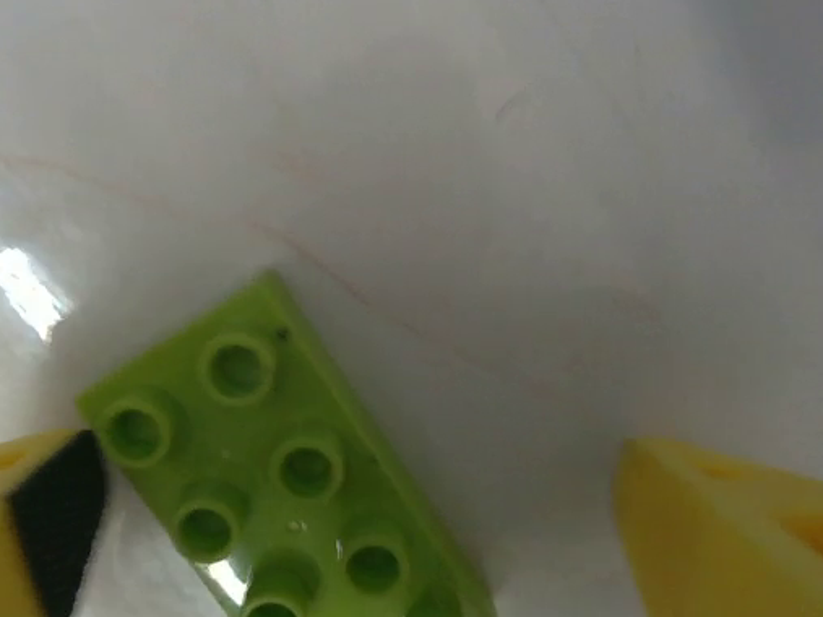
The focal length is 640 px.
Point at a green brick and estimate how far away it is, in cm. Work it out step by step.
Location: (237, 427)
Edges: (197, 568), (386, 441)
Size in the image = √((386 - 197)² + (568 - 441)²) = 228 px
Physical size ≈ 3.1 cm
Distance = focal length · physical size / size in the image = 640 · 3.1 / 228 = 8.7 cm
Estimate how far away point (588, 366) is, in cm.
9.2
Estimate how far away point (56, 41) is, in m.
0.09
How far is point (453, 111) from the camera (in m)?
0.09
